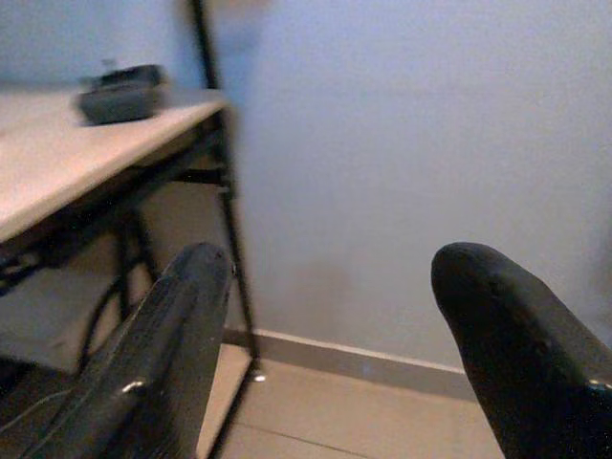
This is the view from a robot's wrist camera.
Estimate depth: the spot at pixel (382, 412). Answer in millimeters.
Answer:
844 millimeters.
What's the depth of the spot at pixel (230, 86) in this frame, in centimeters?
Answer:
60.3 centimeters.
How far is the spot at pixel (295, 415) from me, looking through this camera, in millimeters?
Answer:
859 millimeters.
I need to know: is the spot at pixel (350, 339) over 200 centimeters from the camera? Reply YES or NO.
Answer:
NO.
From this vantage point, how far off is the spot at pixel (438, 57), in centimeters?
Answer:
50.7 centimeters.
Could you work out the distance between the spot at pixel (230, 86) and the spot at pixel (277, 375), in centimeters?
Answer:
67.5 centimeters.
